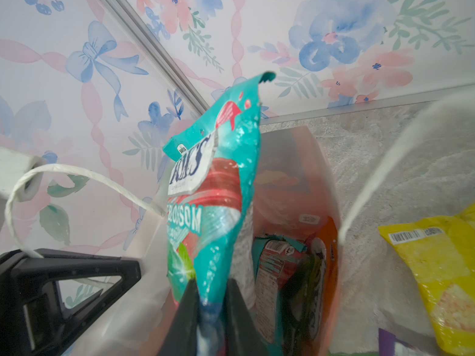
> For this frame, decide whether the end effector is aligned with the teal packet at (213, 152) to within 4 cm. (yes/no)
no
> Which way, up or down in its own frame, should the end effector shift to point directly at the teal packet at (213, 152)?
up
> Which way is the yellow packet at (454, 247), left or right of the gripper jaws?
right
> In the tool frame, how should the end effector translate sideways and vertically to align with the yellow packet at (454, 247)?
26.2 cm to the right; 7.8 cm down
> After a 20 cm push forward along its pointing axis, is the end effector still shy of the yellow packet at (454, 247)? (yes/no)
no
